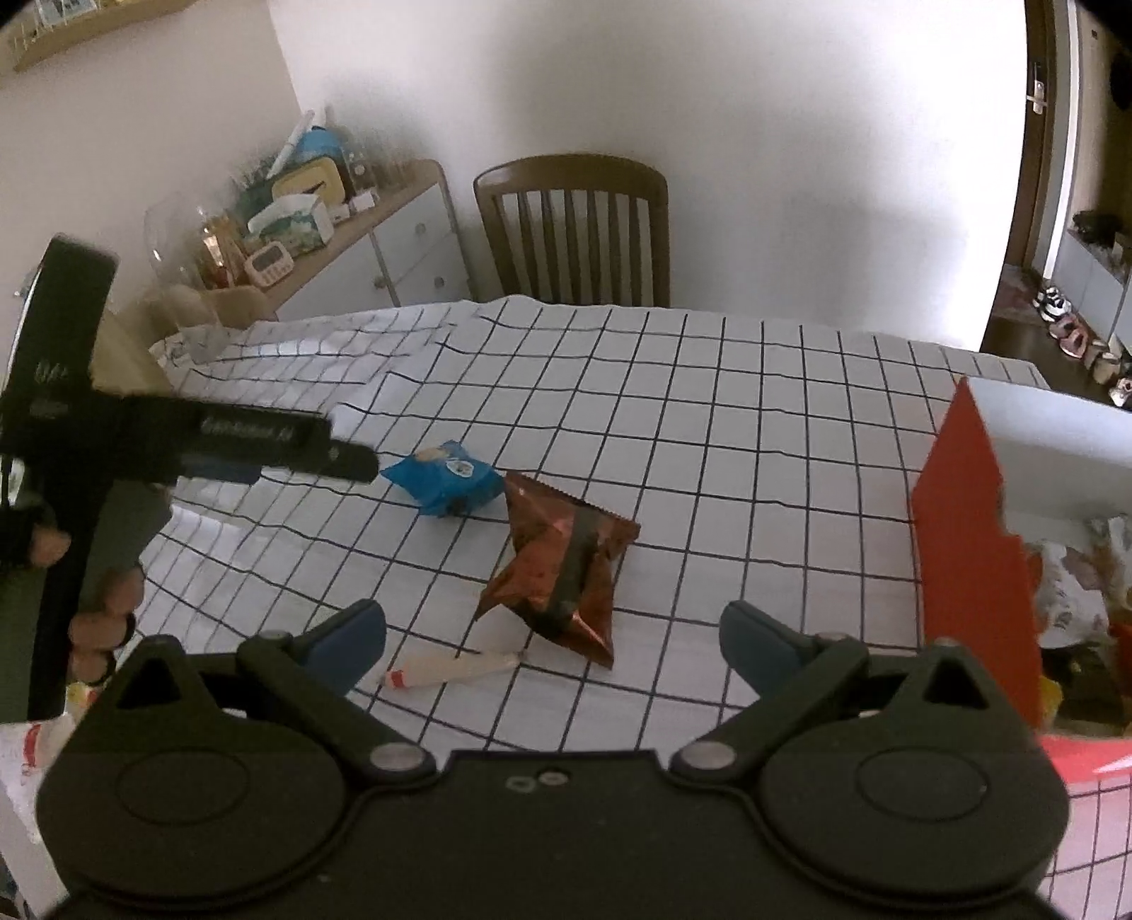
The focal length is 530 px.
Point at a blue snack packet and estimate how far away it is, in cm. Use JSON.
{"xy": [444, 485], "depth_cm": 34.0}
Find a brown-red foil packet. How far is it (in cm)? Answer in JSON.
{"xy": [563, 572], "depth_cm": 26.6}
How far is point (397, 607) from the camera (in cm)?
32.1
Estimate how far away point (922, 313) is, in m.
0.94
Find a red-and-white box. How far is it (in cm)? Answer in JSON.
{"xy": [977, 567], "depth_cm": 19.2}
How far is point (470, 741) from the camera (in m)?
0.26
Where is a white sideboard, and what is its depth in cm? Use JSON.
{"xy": [354, 241], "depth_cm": 81.7}
